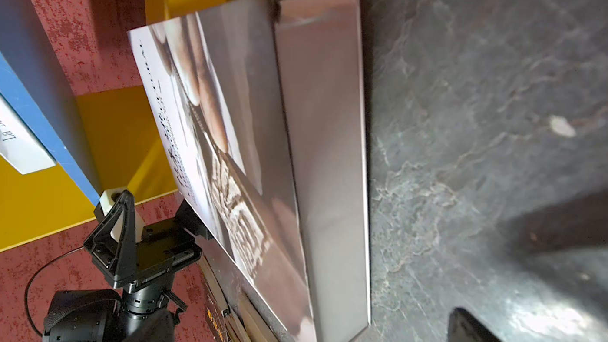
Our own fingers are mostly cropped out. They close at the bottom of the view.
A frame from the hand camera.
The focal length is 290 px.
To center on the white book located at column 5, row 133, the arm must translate left.
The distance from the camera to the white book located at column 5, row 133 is 21.1 cm.
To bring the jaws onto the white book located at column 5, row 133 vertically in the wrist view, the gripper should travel 1.1 cm up.
